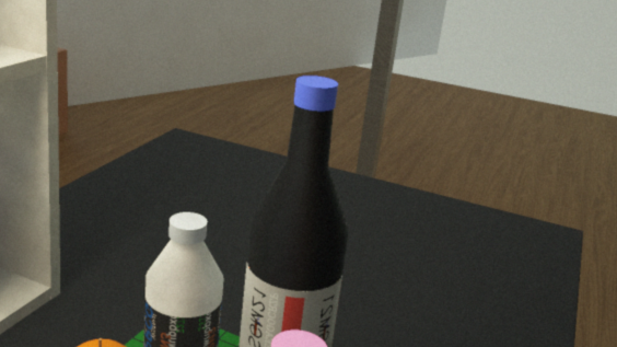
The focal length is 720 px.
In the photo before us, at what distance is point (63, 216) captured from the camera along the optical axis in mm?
913

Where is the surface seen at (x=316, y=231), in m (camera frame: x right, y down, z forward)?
(0.006, 0.042, 0.526)

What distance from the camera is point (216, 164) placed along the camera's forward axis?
112.8cm

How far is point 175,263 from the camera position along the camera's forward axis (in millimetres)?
565

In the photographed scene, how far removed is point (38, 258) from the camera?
0.732 meters

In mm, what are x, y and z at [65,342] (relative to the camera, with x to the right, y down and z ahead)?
(-235, 163, 684)

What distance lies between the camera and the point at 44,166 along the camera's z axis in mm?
687

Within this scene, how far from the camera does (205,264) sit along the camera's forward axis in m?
0.574

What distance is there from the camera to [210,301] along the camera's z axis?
1.890 feet

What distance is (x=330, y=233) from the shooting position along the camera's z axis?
20.96 inches

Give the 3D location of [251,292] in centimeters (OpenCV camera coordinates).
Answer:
(-4.5, 9.2, 55.9)

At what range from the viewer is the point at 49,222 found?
2.325 feet
